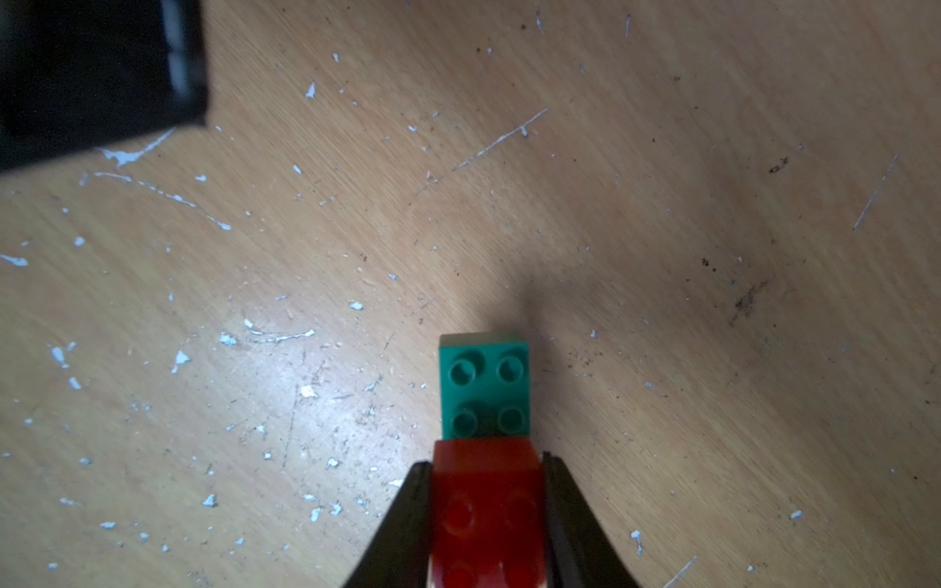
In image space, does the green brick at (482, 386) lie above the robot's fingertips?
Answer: yes
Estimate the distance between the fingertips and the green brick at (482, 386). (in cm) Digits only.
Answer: 2.6
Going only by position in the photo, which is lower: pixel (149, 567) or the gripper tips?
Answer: pixel (149, 567)
